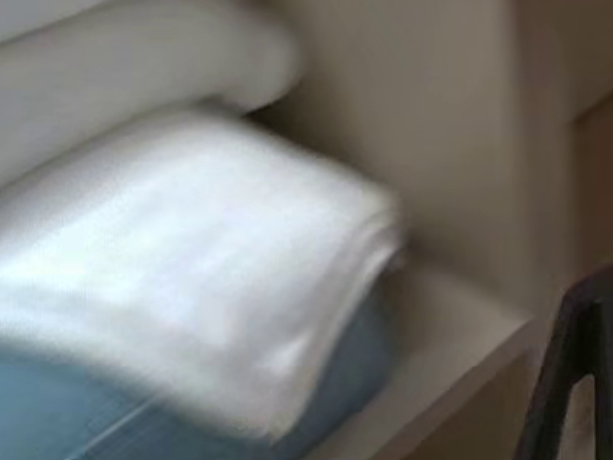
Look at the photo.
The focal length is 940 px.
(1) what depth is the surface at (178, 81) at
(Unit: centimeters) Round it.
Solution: Around 50 cm.
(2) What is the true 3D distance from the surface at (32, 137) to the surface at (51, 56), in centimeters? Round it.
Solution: About 4 cm.
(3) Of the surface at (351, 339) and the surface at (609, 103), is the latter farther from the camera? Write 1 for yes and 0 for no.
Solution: 1
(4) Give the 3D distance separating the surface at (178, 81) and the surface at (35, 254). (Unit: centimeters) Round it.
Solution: Best guess: 13 cm.
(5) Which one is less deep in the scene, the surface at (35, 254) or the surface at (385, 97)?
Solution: The surface at (35, 254) is in front.
